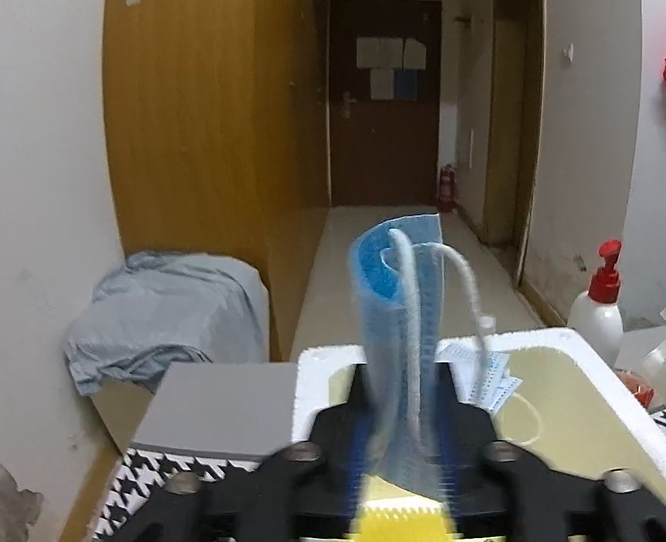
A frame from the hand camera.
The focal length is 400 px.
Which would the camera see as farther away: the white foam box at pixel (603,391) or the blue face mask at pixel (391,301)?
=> the white foam box
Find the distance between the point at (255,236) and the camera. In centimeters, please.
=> 136.0 cm
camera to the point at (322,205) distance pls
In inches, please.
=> 129.3 in
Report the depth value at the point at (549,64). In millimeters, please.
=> 1552 mm
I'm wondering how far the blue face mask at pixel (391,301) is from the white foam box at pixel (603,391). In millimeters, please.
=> 163 mm
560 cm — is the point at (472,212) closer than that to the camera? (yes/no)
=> yes
